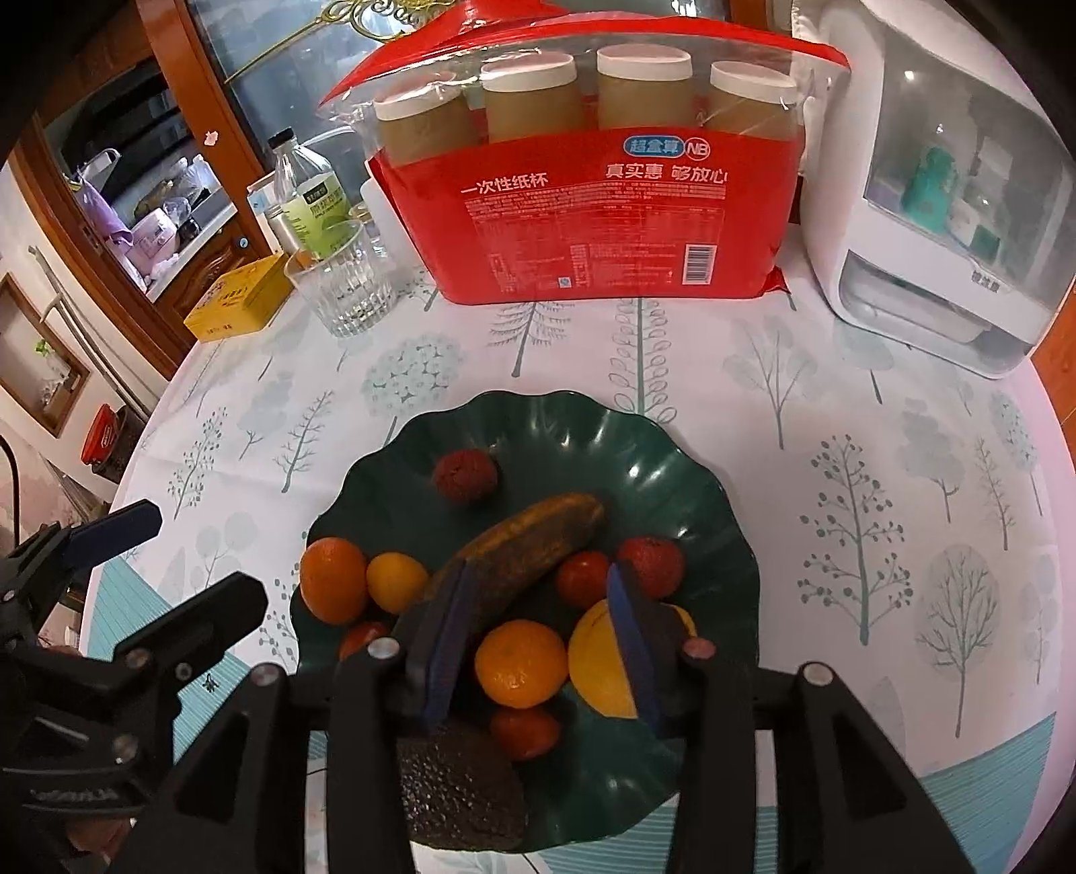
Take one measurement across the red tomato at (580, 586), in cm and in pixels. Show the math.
Actual span ≈ 2.6 cm
Endpoints: (578, 607), (585, 552)
Span in the image = √((585 - 578)² + (607 - 552)²) = 55 px
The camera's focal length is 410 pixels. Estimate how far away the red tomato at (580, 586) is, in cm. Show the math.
Distance = focal length · actual span / span in the image = 410 · 2.6 / 55 = 19.4 cm
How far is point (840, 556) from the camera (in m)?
0.180
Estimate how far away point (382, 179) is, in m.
0.218
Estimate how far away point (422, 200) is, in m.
0.219
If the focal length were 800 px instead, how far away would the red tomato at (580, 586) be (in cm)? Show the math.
Distance = focal length · actual span / span in the image = 800 · 2.6 / 55 = 37.8 cm
